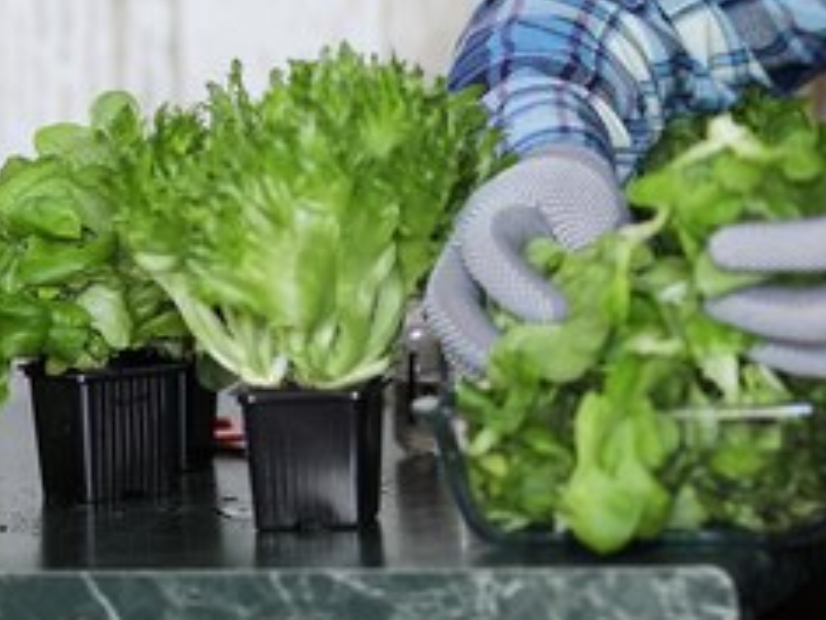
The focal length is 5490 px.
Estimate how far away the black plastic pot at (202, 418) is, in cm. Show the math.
Endpoints: (192, 364), (192, 472)
Actual size ≈ 5.2 cm
Size in pixels = 472 - 364 = 108 px
Distance = focal length × actual size / size in pixels = 5490 × 5.2 / 108 = 264.3 cm
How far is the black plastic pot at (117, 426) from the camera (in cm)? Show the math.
Endpoints: (33, 432), (186, 432)
Actual size ≈ 7.2 cm
Size in pixels = 186 - 33 = 153 px
Distance = focal length × actual size / size in pixels = 5490 × 7.2 / 153 = 258.4 cm
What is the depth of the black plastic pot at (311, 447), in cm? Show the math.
Endpoints: (311, 389), (311, 533)
Actual size ≈ 6.4 cm
Size in pixels = 533 - 389 = 144 px
Distance = focal length × actual size / size in pixels = 5490 × 6.4 / 144 = 244.0 cm
